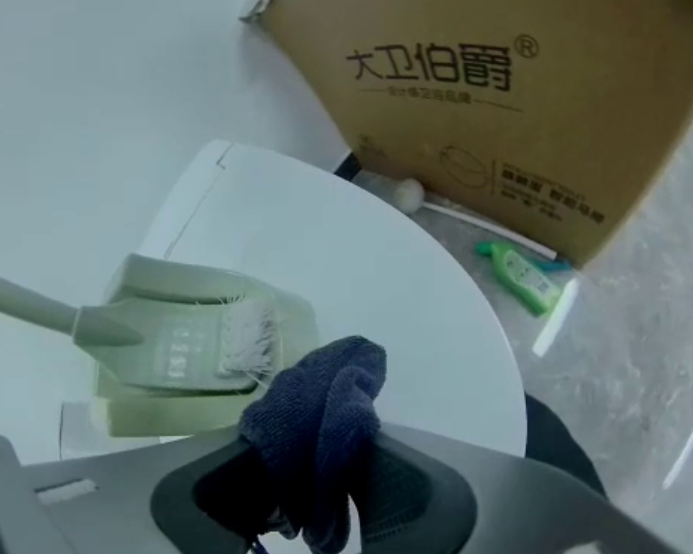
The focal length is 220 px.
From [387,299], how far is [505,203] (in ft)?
1.861

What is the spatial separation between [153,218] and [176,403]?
0.619 metres

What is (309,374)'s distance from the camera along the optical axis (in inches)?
3.61

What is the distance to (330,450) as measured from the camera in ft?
0.242

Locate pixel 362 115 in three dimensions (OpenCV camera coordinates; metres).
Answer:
(0.055, -0.463, 0.593)

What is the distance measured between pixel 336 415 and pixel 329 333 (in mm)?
73

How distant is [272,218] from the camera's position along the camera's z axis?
0.220 metres

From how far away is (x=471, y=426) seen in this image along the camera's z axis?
3.89 inches

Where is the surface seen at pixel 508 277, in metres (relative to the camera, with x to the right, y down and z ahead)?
(0.409, -0.009, 0.521)

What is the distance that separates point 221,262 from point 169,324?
0.496ft

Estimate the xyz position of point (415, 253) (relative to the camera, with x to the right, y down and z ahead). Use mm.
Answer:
(45, -16, 145)

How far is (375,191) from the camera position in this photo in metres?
0.843

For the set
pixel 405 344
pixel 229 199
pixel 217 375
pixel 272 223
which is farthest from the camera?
pixel 229 199

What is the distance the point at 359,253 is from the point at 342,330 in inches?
2.22

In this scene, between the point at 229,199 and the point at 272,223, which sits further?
the point at 229,199

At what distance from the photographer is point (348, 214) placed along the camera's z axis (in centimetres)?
17.9

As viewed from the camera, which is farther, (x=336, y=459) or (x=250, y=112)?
(x=250, y=112)

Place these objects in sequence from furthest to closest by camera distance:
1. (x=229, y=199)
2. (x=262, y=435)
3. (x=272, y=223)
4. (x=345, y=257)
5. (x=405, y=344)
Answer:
(x=229, y=199) > (x=272, y=223) > (x=345, y=257) > (x=405, y=344) > (x=262, y=435)

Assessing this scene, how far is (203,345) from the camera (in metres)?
0.103

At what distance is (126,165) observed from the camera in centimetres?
37.4

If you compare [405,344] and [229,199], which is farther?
[229,199]

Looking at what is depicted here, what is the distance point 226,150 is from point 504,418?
1.627 ft

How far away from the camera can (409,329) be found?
13.1 centimetres
